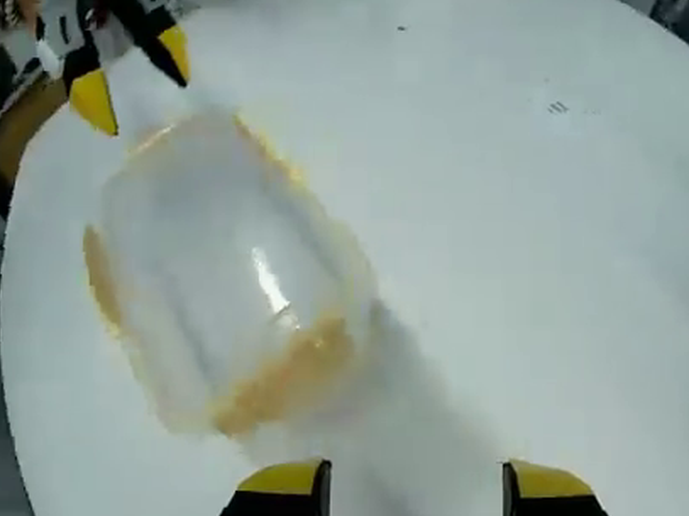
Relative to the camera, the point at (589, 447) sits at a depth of 0.14 meters.
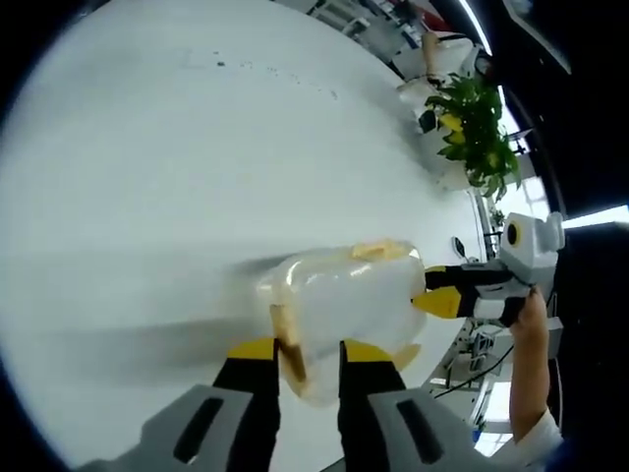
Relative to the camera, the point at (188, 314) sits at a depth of 0.13 meters.
